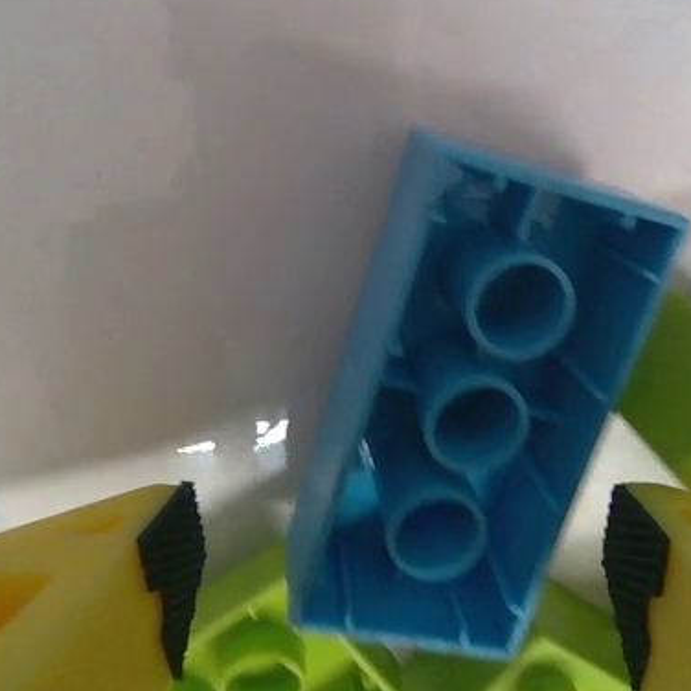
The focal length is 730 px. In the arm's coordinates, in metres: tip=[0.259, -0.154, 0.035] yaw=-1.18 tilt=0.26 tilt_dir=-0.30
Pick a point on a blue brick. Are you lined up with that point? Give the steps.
Blue brick: at (480, 418)
Going straight down, the gripper lands at: (400, 519)
Offset right in the image: about 0.012 m
Offset up in the image: about 0.013 m
Image right, in the arm's axes = (cos(yaw), sin(yaw)) = (cos(-1.18), sin(-1.18)) = (0.381, -0.925)
Image up, in the arm's axes = (-sin(yaw), cos(yaw)) = (0.925, 0.381)
Move = offset right * image right + offset up * image up = 0.012 * (0.381, -0.925) + 0.013 * (0.925, 0.381) = (0.017, -0.006) m
Target = tip + move = (0.259, -0.154) + (0.017, -0.006) = (0.276, -0.160) m
Distance to move = sqrt(0.017^2 + (-0.006)^2) = 0.018 m
Lined up (within 0.02 m)? 0.018 < 0.02, so yes
